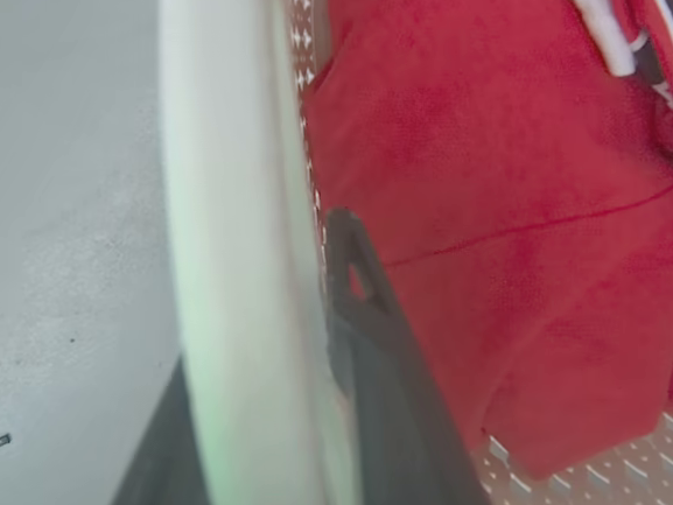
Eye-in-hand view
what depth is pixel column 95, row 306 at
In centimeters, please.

Approximately 22.7 cm.

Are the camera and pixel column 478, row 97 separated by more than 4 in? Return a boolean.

True

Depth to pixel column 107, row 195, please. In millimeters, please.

It's roughly 220 mm from the lens.

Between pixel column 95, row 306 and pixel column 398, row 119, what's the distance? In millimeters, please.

Straight line: 143 mm.

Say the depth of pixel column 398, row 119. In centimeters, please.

I'd estimate 16.8 cm.

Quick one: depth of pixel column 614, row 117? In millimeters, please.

Approximately 164 mm.

